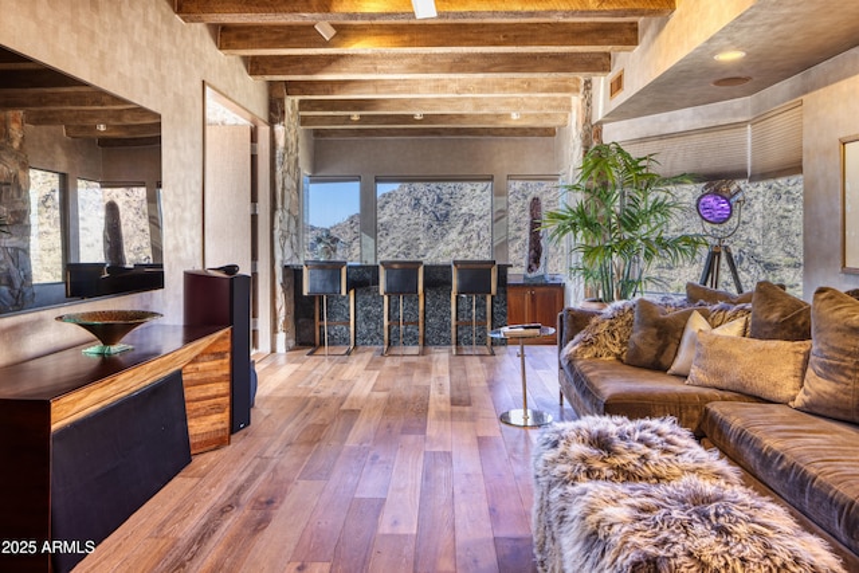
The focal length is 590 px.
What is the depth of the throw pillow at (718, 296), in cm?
344.4
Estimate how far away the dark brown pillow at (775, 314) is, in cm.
268.2
